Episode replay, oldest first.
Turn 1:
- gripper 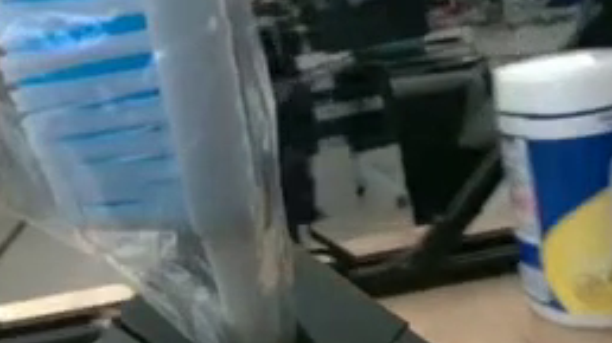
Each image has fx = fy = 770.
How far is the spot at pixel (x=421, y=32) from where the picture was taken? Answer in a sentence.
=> Measured from the camera, the spot at pixel (x=421, y=32) is 1495 millimeters away.
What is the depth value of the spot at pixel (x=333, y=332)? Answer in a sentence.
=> In camera coordinates, the spot at pixel (x=333, y=332) has a depth of 75 millimeters.
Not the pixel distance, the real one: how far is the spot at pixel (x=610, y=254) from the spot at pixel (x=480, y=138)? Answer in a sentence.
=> Between the spot at pixel (x=610, y=254) and the spot at pixel (x=480, y=138), the distance is 514 millimeters.
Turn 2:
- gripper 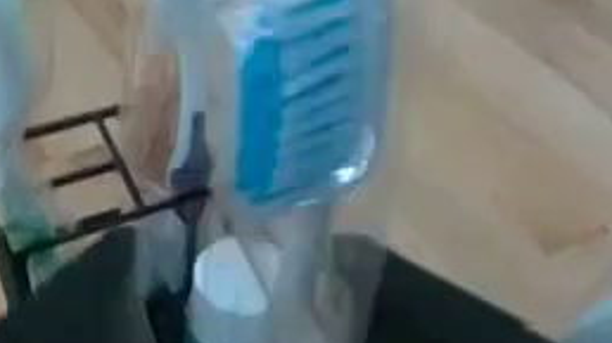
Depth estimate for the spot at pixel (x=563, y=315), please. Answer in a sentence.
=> The spot at pixel (x=563, y=315) appears at a camera distance of 327 millimeters.
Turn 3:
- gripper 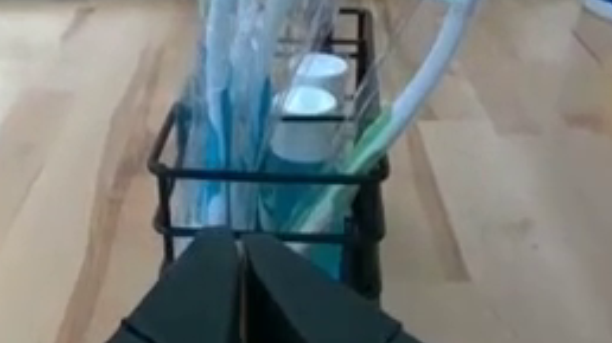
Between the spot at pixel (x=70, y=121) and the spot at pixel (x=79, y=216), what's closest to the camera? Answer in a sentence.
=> Of the spot at pixel (x=70, y=121) and the spot at pixel (x=79, y=216), the one in front from the camera's view is the spot at pixel (x=79, y=216).
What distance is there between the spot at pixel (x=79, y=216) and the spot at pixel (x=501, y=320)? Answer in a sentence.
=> A string stretched from the spot at pixel (x=79, y=216) to the spot at pixel (x=501, y=320) would measure 226 millimeters.
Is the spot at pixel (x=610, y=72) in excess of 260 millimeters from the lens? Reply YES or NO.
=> YES
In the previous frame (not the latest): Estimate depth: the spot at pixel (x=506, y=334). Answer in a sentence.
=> Seen from the camera, the spot at pixel (x=506, y=334) lies at a depth of 79 millimeters.
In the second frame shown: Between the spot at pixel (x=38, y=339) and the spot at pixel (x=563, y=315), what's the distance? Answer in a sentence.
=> The segment joining the spot at pixel (x=38, y=339) and the spot at pixel (x=563, y=315) has a length of 289 millimeters.
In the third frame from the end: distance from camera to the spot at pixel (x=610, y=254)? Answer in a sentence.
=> Seen from the camera, the spot at pixel (x=610, y=254) lies at a depth of 698 millimeters.
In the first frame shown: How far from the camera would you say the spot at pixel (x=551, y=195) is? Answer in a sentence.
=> In camera coordinates, the spot at pixel (x=551, y=195) has a depth of 699 millimeters.
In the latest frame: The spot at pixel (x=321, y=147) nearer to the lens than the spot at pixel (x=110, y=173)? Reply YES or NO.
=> YES
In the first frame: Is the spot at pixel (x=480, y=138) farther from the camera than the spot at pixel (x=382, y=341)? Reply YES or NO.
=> YES
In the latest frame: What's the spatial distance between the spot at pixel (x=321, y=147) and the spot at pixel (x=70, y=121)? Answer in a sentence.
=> The straight-line distance between the spot at pixel (x=321, y=147) and the spot at pixel (x=70, y=121) is 288 millimeters.
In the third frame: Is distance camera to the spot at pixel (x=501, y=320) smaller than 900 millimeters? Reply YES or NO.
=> YES
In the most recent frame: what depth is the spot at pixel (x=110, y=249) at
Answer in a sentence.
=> In camera coordinates, the spot at pixel (x=110, y=249) has a depth of 403 millimeters.
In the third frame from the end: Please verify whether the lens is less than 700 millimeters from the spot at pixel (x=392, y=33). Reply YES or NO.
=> NO
